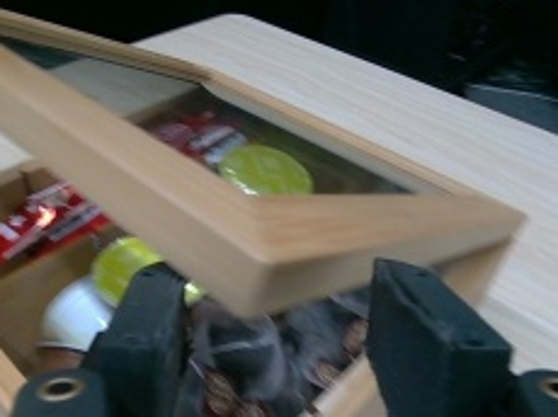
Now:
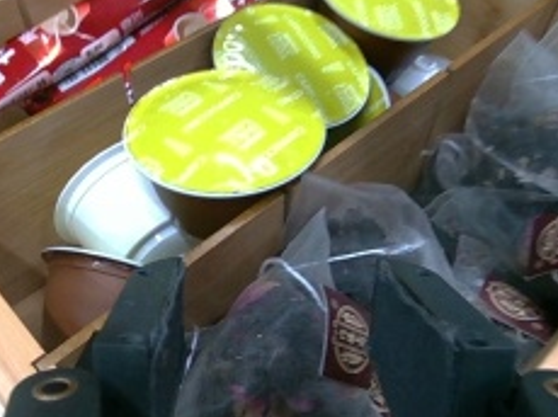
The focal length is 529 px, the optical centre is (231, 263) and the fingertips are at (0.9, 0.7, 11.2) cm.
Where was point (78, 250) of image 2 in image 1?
[59, 345]
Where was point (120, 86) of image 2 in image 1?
[90, 240]
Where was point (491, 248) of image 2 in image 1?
[324, 341]
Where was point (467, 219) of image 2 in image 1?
[312, 323]
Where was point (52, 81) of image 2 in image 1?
[47, 236]
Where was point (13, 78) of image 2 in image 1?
[21, 234]
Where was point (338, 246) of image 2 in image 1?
[221, 341]
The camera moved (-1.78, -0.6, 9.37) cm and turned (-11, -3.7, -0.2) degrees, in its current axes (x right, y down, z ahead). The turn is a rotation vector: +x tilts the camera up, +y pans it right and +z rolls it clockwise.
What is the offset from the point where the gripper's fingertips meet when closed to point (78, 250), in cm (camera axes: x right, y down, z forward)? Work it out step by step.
Match in image 1: (59, 345)
Lens distortion: small, but the point shifts too little to triangulate reliably
Depth ≈ 14.3 cm
Right of the camera = (x − centre x) × depth ÷ focal length = (78 − 231) × 14.3 ÷ 529 = -4.1 cm
Down from the camera = (y − centre y) × depth ÷ focal length = (250 − 263) × 14.3 ÷ 529 = -0.4 cm
From the fingertips = (right, down, depth) − fingertips = (-4.1, -0.4, 14.3) − (0.9, 0.7, 11.2) = (-5.0, -1.1, 3.1) cm
Would the fingertips close on that exact spot? no
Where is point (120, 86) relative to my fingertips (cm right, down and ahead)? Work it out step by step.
Match in image 1: (90, 240)
Lens distortion: small
With the camera's turn undone = (90, 240) rotated by (11, 3.7, 0.2) degrees = (123, 137)
Disparity in y = 137 − 86 = 51 px
Pixels from centre = 137 − 263 = -126 px
Depth = (focal length × move down − pixels from centre × move ahead) ÷ disparity = (529 × (-0.6) − (-126) × 9.37) ÷ 51 = (-317.4 − (-1180.62)) ÷ 51 = 863.22 ÷ 51 = 16.9 cm
Right of the camera = (x − centre x) × depth ÷ focal length = (120 − 231) × 16.9 ÷ 529 = -3.5 cm
Down from the camera = (y − centre y) × depth ÷ focal length = (86 − 263) × 16.9 ÷ 529 = -5.7 cm
From the fingertips = (right, down, depth) − fingertips = (-3.5, -5.7, 16.9) − (0.9, 0.7, 11.2) = (-4.4, -6.4, 5.7) cm
Would the fingertips close on that exact spot? no
